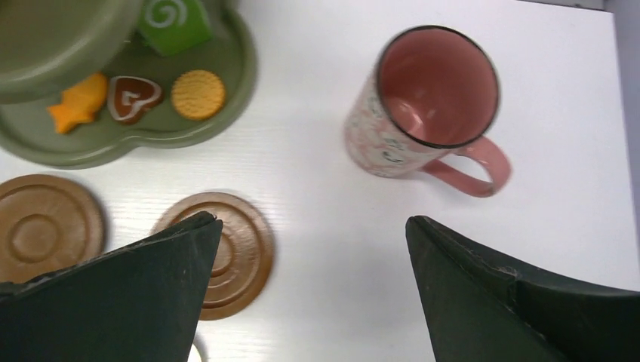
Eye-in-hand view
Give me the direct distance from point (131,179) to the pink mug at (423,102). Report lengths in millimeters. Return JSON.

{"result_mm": 276}

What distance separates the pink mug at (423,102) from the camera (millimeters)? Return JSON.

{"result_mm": 298}

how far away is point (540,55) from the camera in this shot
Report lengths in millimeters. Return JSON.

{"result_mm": 365}

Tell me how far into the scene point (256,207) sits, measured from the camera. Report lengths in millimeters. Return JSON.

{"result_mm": 303}

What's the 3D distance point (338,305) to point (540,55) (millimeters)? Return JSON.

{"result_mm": 353}

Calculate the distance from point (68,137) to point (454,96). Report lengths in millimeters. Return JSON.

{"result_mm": 333}

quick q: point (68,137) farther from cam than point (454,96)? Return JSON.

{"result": true}

